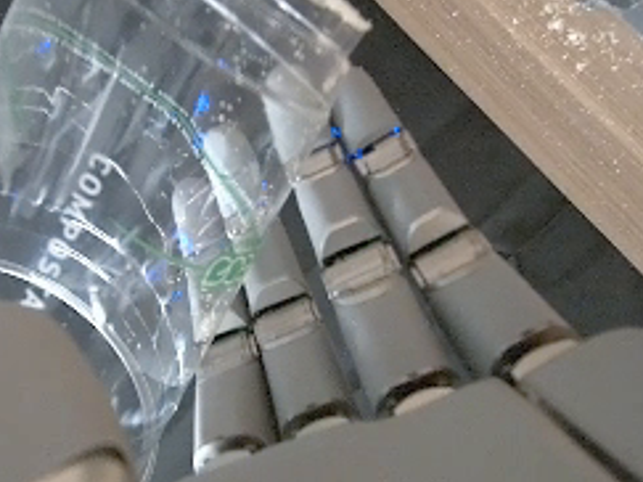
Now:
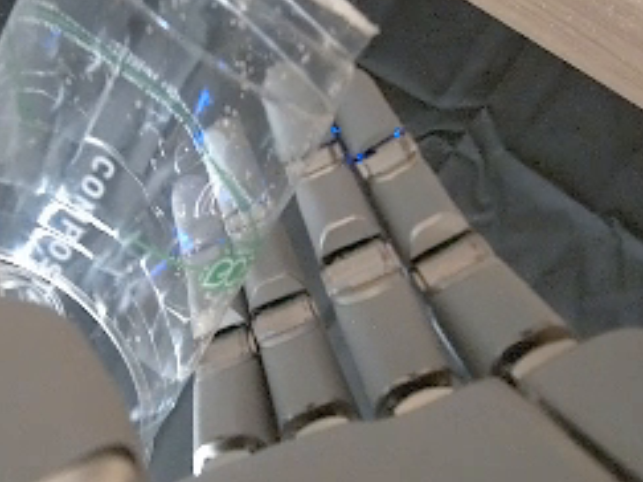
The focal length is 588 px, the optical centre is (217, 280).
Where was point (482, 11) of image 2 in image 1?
[529, 162]
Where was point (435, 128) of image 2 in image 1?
hidden
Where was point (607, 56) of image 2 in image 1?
out of view
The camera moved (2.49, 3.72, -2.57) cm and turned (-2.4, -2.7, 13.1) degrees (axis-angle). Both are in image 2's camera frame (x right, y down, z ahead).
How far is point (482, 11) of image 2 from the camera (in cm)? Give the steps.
In image 1: (529, 162)
Lens distortion: small, but non-square pixels can throw off triangulation
Estimated depth ≈ 46.1 cm
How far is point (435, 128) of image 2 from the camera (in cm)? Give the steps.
In image 1: hidden, so can't triangulate
Estimated depth ≈ 48.4 cm
